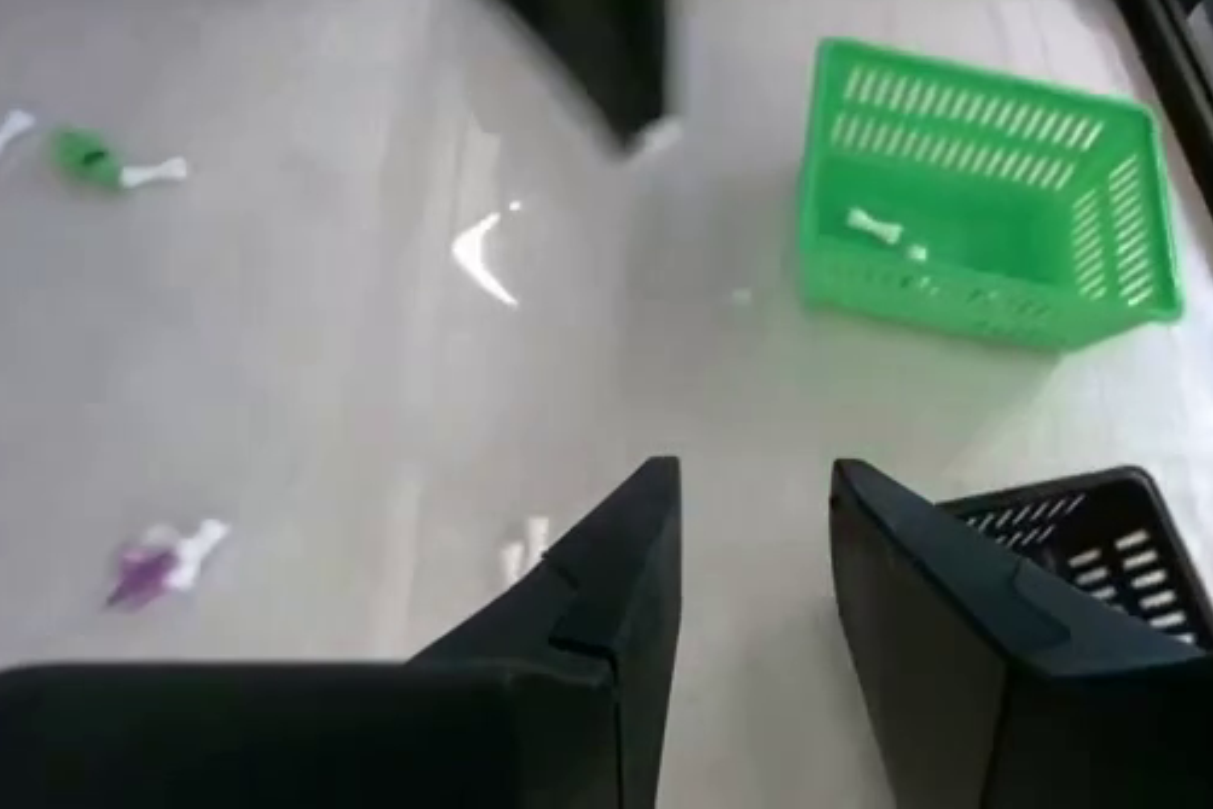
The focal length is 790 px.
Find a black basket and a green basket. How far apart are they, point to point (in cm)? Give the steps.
Black basket: pixel (1086, 522), depth ≈ 27.7 cm
Green basket: pixel (984, 208), depth ≈ 38.0 cm
Difference in the image plane ≈ 13.2 cm
Depth difference = 38.0 − 27.7 = 10.3 cm
Straight-line distance = √(difference in the image plane² + depth difference²) = √(13.2² + 10.3²) = 16.7 cm
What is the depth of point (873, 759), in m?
0.264
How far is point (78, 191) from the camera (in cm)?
32.7
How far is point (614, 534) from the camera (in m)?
0.080
